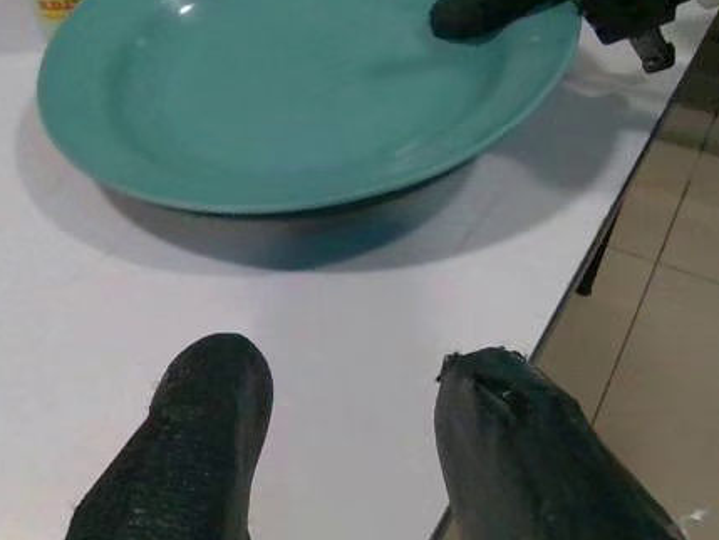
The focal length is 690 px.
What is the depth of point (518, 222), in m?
0.25
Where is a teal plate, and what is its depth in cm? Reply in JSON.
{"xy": [260, 69], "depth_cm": 32.0}
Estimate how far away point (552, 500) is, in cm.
6.5
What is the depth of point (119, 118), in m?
0.30
